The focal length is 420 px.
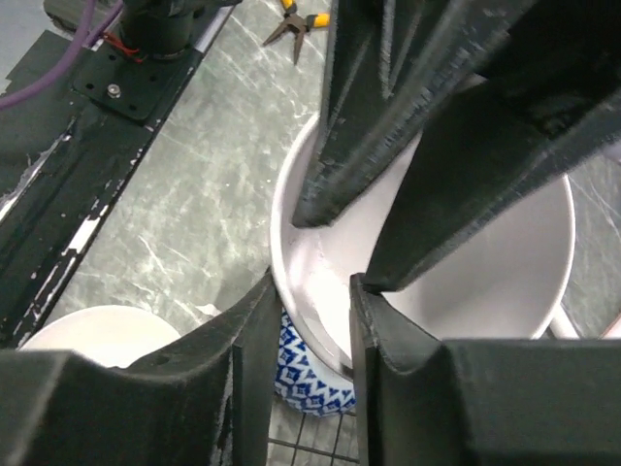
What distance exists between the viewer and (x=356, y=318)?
10.0 centimetres

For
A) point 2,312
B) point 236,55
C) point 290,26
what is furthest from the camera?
point 290,26

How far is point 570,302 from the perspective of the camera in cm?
57.1

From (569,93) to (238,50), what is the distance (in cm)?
45.0

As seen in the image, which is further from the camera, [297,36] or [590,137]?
[297,36]

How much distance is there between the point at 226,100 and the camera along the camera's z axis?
46.4 centimetres

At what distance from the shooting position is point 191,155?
1.405 ft

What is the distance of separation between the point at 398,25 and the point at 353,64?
0.02m

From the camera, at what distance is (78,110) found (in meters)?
0.40

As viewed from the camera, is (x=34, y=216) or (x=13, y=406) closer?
(x=13, y=406)

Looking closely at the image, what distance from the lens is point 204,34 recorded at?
18.70 inches

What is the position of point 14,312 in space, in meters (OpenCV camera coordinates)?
(-0.226, 0.060, 0.332)

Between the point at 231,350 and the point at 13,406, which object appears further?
the point at 231,350

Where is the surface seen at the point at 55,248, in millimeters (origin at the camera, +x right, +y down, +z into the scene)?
(-209, 12, 356)

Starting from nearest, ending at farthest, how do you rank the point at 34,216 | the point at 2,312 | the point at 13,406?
1. the point at 13,406
2. the point at 2,312
3. the point at 34,216

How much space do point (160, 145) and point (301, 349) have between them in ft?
0.79

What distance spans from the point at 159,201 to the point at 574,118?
1.201ft

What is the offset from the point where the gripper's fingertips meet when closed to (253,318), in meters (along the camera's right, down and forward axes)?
(-0.016, 0.002, -0.049)

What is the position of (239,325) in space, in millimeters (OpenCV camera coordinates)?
(-16, 21, 95)

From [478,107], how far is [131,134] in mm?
364

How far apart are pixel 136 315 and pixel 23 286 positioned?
10.6cm

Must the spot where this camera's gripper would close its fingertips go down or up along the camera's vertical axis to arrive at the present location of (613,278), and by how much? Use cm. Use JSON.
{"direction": "down", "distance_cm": 5.2}

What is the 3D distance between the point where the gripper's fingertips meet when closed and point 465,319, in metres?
0.07

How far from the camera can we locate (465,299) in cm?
17.7

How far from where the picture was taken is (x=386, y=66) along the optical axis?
0.319ft

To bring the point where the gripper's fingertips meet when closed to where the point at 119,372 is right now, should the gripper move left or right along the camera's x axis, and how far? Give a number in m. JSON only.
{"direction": "left", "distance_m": 0.021}

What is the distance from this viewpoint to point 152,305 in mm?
371
